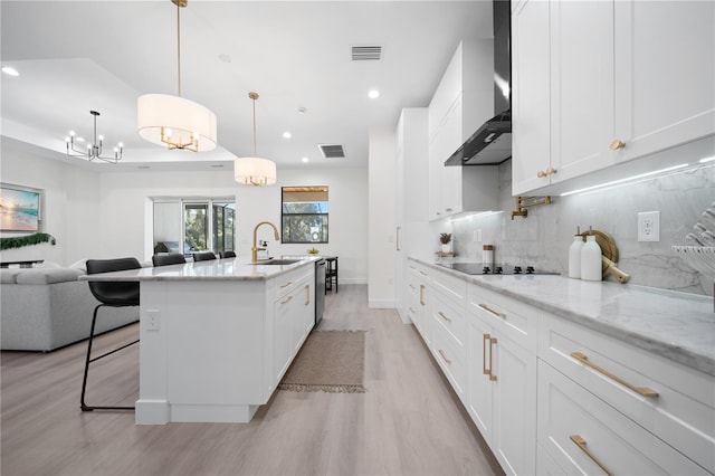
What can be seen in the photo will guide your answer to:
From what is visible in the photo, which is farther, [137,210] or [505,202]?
[137,210]

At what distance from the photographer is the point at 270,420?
1697mm

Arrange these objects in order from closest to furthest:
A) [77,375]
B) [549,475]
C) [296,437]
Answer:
[549,475] < [296,437] < [77,375]

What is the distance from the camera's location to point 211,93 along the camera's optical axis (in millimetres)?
3607

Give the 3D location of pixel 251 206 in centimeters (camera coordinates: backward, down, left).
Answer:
(-744, -85, 283)

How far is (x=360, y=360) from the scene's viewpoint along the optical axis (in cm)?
254

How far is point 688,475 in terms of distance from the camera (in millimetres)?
518

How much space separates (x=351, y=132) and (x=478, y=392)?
448cm

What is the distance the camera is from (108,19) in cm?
238

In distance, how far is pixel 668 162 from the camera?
0.96 metres

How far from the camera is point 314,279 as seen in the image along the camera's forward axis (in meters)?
3.38

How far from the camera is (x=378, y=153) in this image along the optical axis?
4.71 meters

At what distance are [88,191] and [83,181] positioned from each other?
10.6 inches

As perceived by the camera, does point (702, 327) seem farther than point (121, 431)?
No

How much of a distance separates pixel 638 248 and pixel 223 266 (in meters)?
2.57

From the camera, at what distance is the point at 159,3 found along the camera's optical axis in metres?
2.24

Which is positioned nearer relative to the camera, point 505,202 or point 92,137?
point 505,202

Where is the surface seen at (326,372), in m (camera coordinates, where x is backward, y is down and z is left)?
(-2.31, 1.12, 0.26)

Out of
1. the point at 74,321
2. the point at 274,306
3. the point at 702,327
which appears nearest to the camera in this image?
the point at 702,327

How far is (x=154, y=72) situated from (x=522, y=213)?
406 centimetres

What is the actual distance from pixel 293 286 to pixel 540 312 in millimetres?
1843

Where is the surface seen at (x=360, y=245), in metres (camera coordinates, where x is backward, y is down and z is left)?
(-7.33, 0.19, -0.07)

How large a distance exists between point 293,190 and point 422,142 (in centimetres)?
456
